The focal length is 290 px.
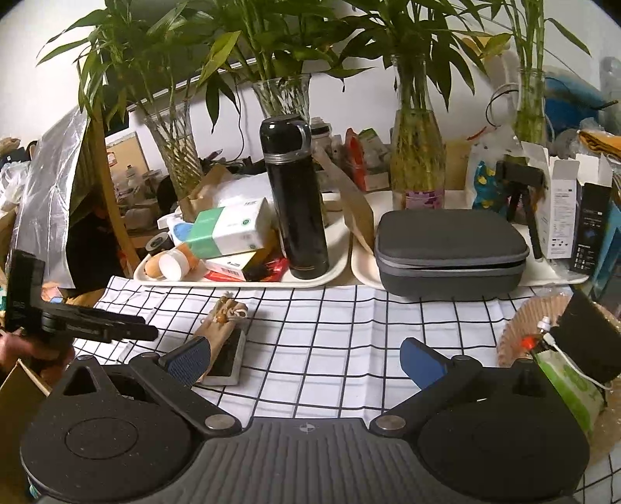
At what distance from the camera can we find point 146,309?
46.4 cm

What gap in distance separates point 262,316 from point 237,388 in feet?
0.38

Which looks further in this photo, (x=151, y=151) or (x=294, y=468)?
(x=151, y=151)

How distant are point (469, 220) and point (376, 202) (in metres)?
0.27

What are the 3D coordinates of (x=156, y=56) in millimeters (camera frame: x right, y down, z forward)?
(-271, -383, 365)

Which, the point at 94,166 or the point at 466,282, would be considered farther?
the point at 94,166

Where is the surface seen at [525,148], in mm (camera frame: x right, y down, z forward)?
(372, -207, 360)

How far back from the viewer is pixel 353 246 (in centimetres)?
47.3

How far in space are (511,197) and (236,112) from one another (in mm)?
985

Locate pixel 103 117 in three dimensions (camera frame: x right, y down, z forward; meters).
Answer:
(-0.591, -0.441, 0.603)

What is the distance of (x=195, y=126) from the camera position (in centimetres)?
103.7

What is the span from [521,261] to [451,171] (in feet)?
1.28

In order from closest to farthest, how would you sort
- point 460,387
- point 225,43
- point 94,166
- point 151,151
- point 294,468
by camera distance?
1. point 294,468
2. point 460,387
3. point 225,43
4. point 94,166
5. point 151,151

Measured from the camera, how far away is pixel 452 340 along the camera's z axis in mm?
314

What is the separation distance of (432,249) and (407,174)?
20.5cm

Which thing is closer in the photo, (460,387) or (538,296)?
(460,387)

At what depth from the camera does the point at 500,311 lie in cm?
32.6

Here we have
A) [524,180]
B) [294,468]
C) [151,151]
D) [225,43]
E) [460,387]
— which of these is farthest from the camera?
[151,151]

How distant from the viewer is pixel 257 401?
30.6cm

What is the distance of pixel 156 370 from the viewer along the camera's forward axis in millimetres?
79

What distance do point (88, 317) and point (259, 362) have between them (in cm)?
21.4

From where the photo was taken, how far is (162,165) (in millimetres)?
1170

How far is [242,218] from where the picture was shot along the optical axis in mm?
457
